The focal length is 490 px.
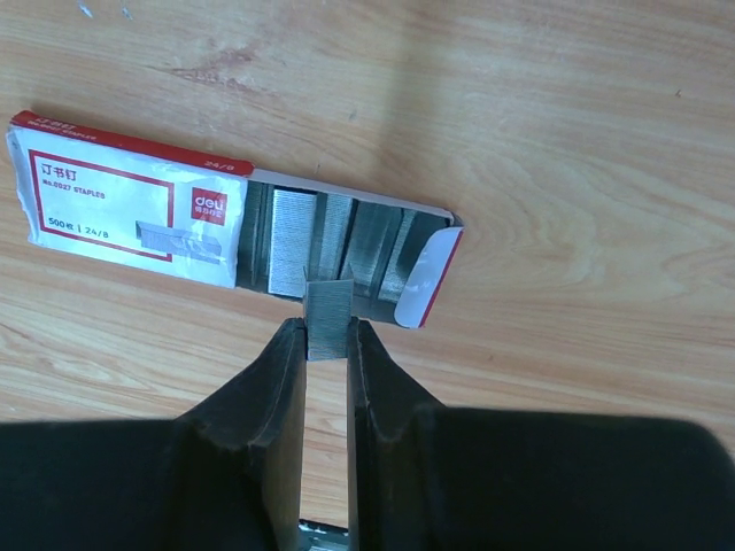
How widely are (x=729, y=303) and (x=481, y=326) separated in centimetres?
7.4

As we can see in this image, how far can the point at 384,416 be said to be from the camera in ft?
0.256

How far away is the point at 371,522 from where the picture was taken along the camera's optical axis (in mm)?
61

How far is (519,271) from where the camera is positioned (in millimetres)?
158

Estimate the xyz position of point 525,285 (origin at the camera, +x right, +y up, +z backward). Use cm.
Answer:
(4.9, -0.3, -16.0)

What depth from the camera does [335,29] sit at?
121 millimetres

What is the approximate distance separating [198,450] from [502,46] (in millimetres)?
118

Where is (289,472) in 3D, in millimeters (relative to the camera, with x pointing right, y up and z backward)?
(-14, -36, -90)

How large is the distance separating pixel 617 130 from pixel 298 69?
0.084 metres

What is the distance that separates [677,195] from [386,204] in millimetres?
80

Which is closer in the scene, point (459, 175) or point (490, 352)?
point (459, 175)

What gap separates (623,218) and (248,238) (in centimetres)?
10.8

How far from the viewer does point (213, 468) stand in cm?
4.4

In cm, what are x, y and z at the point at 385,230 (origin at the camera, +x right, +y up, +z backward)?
(0.5, 1.3, -14.2)

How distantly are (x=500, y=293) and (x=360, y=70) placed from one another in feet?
0.267

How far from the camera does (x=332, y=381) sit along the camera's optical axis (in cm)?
18.8

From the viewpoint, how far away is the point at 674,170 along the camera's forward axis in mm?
138

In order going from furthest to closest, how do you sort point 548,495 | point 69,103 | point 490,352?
point 490,352 → point 69,103 → point 548,495

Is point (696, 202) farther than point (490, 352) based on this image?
No

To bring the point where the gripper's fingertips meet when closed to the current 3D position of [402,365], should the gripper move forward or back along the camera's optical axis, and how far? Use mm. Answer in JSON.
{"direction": "forward", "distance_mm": 33}

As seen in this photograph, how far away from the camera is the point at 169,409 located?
20.2cm

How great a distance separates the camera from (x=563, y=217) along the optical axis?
0.147 metres

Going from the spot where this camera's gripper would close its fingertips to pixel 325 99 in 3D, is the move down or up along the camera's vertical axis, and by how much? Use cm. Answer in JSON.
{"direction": "up", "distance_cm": 6.4}

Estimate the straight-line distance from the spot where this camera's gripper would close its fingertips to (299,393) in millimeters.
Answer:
39

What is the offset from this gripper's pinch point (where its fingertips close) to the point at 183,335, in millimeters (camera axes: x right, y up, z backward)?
(-49, -5, -30)

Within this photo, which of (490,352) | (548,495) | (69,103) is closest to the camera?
(548,495)
